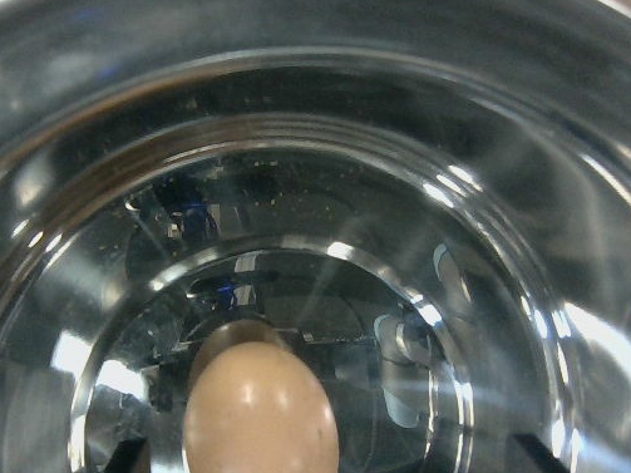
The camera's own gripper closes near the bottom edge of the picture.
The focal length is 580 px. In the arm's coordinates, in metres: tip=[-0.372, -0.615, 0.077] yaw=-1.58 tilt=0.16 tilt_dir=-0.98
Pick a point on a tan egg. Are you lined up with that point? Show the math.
Tan egg: pixel (259, 428)
Spot straight below the gripper: (323, 449)
Gap right in the image ~ -0.019 m
Gap up in the image ~ 0.010 m
Image right, in the arm's axes = (cos(yaw), sin(yaw)) = (cos(-1.58), sin(-1.58)) = (-0.009, -1.000)
Image up, in the arm's axes = (-sin(yaw), cos(yaw)) = (1.000, -0.009)
Move = gap right * image right + gap up * image up = -0.019 * (-0.009, -1.000) + 0.010 * (1.000, -0.009) = (0.010, 0.019) m
Goal = tip + move = (-0.372, -0.615) + (0.010, 0.019) = (-0.362, -0.596) m
Distance to move = sqrt(0.010**2 + 0.019**2) = 0.021 m
Lined up (within 0.02 m)? 0.021 >= 0.02, so no
